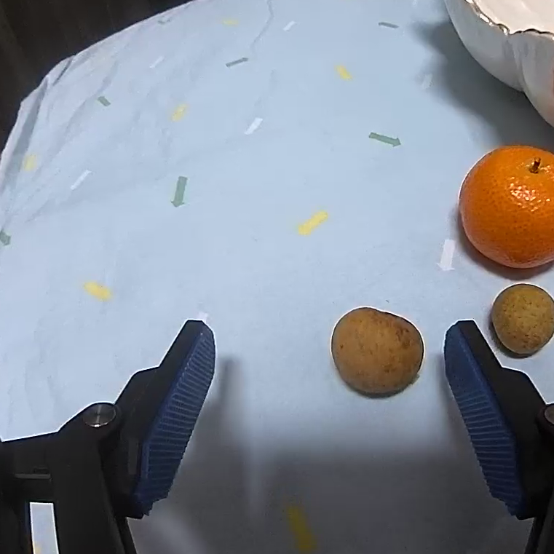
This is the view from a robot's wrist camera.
1. Which vertical edge of the picture, right or left, is nearest to the larger longan at (376,352)?
right
2. Would a person facing the camera see the smaller longan at (524,319) to the right of the larger longan at (376,352)?
no
3. Suppose the gripper picks items starting from the bottom of the frame and working up. Which of the mandarin at (522,204) or the larger longan at (376,352) does it pick second?
the mandarin
4. Reading the photo right to left like a line of Arabic text, do you come to the mandarin at (522,204) before or after the photo's centre?
before
